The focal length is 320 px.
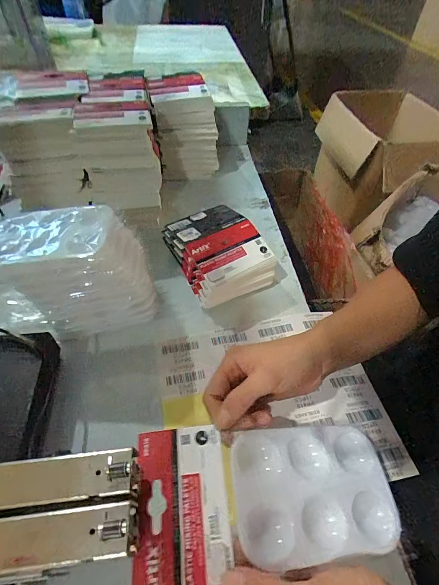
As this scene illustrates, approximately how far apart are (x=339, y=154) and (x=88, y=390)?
4.869 ft

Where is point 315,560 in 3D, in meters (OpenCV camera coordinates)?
(0.063, 0.176, 0.211)

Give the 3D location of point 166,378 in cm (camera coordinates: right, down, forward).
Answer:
(-5.9, 9.6, 36.0)

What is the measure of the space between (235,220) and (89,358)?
25.4cm

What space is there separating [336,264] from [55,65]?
94.2 centimetres

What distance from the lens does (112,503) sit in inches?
7.40

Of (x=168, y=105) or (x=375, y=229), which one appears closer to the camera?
(x=168, y=105)

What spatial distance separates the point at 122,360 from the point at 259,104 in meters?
0.623

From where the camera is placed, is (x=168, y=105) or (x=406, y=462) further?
(x=168, y=105)

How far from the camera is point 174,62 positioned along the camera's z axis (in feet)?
3.096

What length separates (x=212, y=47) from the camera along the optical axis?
1011mm

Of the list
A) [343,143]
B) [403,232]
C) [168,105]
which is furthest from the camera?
[343,143]

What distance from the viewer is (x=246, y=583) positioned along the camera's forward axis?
19.5 cm

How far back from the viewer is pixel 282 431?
10.31 inches

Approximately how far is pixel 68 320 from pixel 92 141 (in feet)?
0.820

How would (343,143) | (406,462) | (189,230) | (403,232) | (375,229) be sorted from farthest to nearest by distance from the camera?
(343,143)
(403,232)
(375,229)
(189,230)
(406,462)

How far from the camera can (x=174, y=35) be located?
100.3 centimetres

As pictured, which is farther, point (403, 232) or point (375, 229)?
point (403, 232)

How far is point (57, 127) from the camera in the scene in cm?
43.2

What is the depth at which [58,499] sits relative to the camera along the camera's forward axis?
0.626 feet

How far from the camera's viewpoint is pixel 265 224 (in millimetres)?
542

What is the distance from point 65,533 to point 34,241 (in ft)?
0.843

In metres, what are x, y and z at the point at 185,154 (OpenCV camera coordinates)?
(-0.062, -0.252, 0.589)
